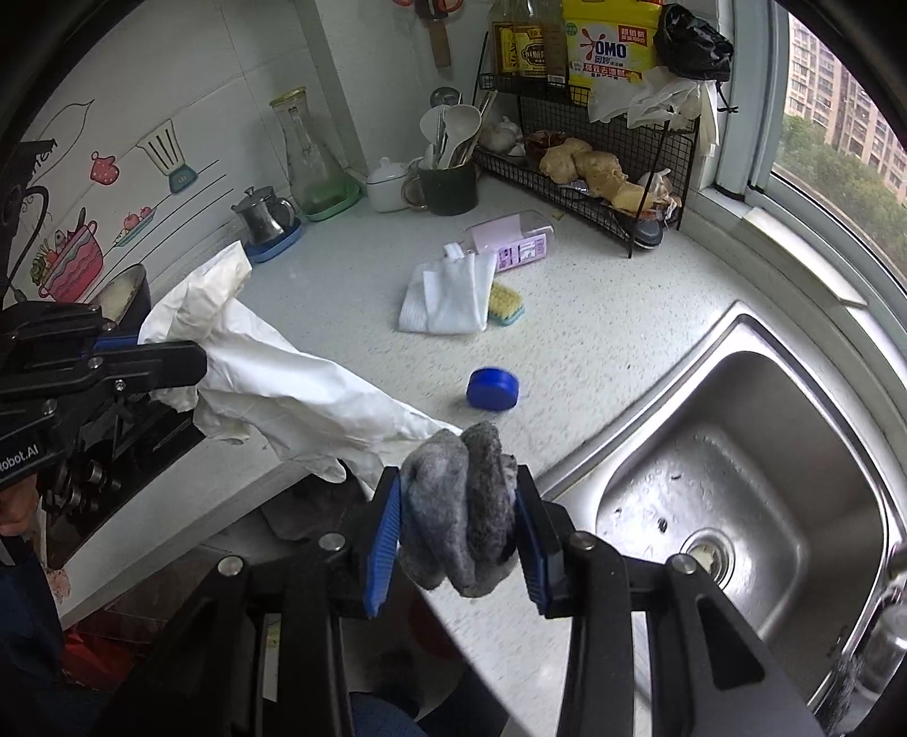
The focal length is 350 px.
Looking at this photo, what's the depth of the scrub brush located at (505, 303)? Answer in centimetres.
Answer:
34.3
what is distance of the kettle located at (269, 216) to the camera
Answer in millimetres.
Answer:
480
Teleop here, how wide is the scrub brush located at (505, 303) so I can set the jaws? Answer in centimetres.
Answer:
3.8
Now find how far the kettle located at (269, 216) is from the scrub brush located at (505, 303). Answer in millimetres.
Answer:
447
